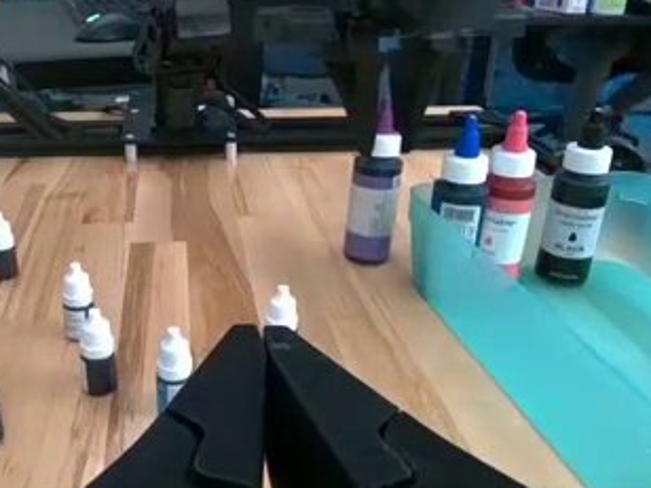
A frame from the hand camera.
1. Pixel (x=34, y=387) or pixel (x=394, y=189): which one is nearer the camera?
pixel (x=34, y=387)
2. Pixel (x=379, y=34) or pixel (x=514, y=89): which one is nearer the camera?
pixel (x=379, y=34)
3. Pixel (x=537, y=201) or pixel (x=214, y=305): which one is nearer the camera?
pixel (x=214, y=305)
